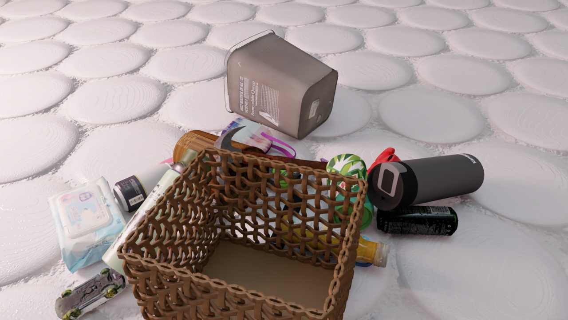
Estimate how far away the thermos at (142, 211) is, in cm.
68.8
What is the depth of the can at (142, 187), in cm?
82.0
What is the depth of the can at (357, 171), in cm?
78.4
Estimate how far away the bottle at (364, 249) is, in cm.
69.4
